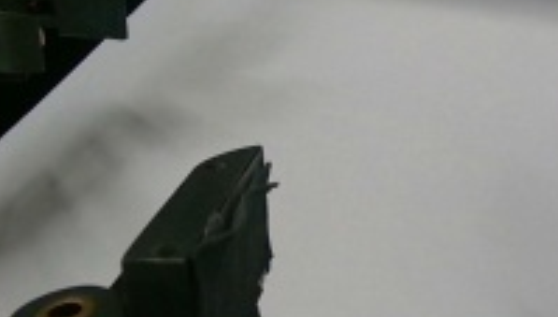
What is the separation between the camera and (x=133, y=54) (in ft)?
1.594

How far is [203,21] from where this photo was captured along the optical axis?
1.461ft

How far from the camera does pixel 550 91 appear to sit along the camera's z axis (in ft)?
0.666

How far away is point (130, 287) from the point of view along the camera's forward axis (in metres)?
0.072

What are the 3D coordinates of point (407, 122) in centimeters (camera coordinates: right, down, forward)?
(5.3, -1.5, 24.3)

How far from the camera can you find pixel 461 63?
0.243 metres

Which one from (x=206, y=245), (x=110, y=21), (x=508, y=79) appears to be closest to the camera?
(x=206, y=245)

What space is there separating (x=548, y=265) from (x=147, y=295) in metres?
0.132

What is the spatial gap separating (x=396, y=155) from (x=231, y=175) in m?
0.151

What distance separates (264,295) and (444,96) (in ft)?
0.343

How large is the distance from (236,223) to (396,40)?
219mm

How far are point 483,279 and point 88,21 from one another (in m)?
0.241

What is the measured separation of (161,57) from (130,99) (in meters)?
0.038

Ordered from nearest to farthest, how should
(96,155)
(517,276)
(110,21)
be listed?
(517,276) → (110,21) → (96,155)

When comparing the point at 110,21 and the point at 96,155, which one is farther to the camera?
the point at 96,155

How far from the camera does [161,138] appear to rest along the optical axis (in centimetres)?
37.1

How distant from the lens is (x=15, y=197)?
45.2 centimetres

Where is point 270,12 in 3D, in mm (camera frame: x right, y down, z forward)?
(-4, -91, 388)

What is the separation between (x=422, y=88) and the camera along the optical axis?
0.250 metres

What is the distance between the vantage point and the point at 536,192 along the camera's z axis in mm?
183

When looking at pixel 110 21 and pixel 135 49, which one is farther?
pixel 135 49

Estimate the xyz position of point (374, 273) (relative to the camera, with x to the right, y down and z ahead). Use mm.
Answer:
(33, 39, 207)

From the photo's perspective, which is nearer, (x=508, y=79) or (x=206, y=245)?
(x=206, y=245)
